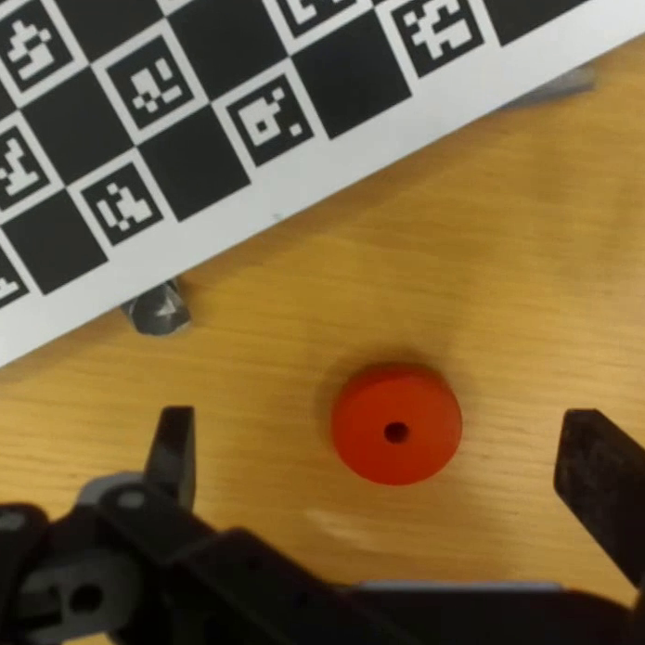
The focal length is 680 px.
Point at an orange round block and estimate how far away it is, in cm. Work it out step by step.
Pixel: (398, 414)
Edges: (331, 425), (461, 425)
Size in the image = 461 - 331 = 130 px
Physical size ≈ 3.6 cm
Distance = focal length · physical size / size in the image = 680 · 3.6 / 130 = 18.8 cm
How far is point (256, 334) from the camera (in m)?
0.195
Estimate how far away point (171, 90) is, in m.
0.153
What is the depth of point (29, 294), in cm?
17.2
